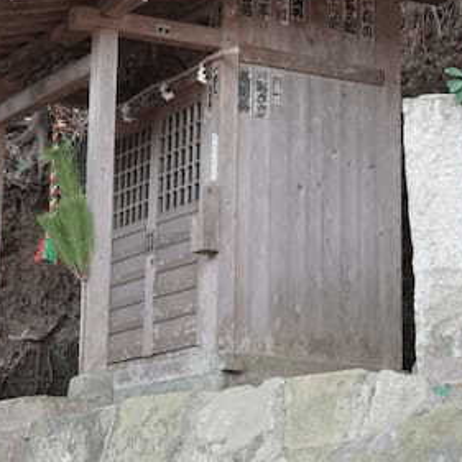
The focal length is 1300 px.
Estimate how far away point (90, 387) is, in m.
7.617
